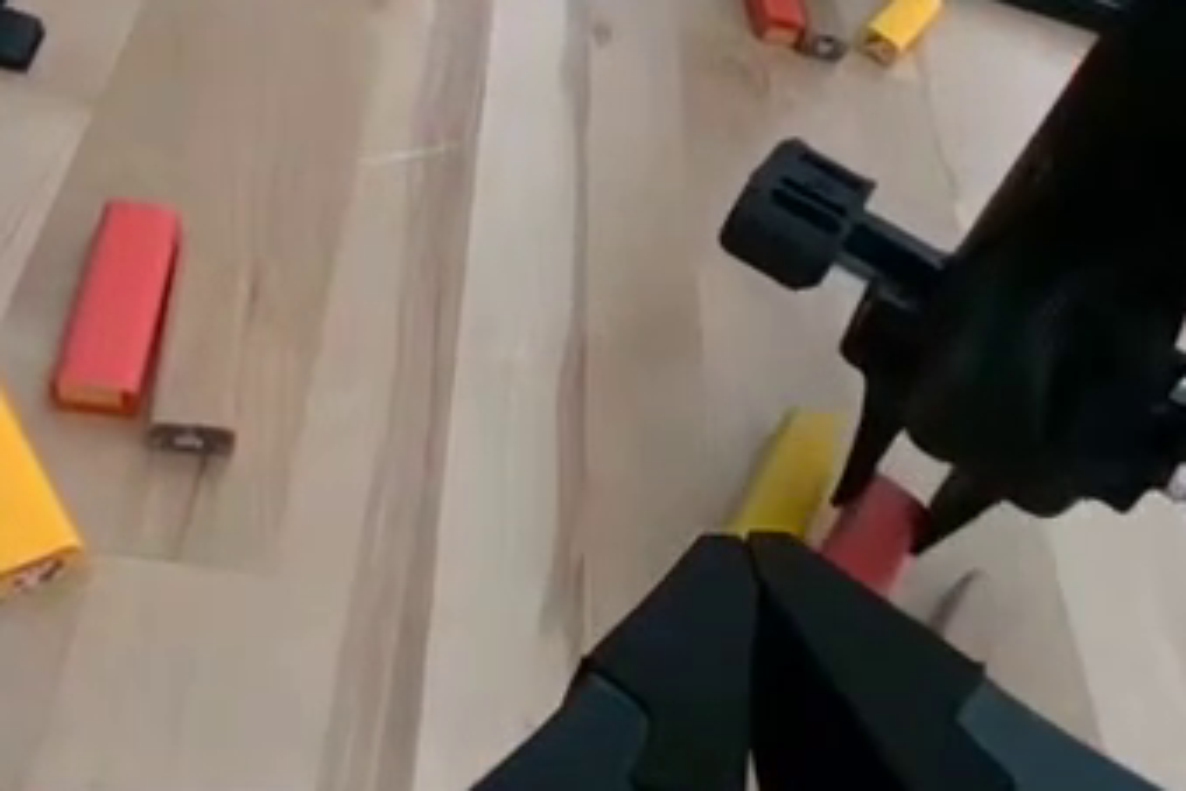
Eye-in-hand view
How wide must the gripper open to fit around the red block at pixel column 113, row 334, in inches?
1.0
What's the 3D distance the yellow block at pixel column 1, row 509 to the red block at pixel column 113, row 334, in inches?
2.5
